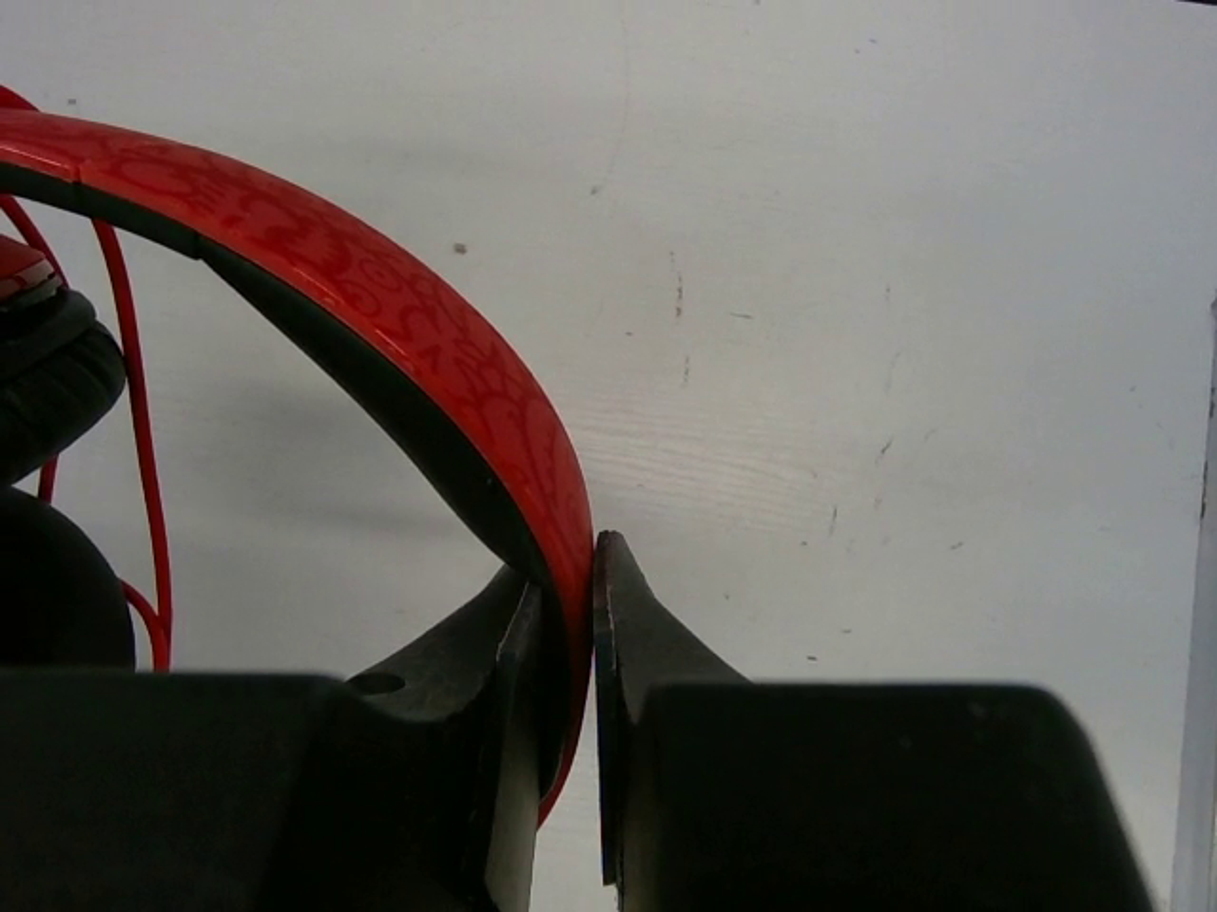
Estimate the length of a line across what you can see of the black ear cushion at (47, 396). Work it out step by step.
Physical span ≈ 1.3 cm
Endpoints: (29, 368), (75, 440)
Span in pixels = √((75 − 29)² + (440 − 368)²) = 85 px
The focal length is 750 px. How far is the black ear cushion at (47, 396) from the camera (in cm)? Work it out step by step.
Distance = focal length × physical span / span in pixels = 750 × 1.3 / 85 = 11.5 cm
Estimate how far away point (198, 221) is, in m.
0.093
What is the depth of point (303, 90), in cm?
37.2
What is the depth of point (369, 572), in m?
0.364
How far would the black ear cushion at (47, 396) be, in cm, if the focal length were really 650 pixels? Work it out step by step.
Distance = focal length × physical span / span in pixels = 650 × 1.3 / 85 = 9.9 cm
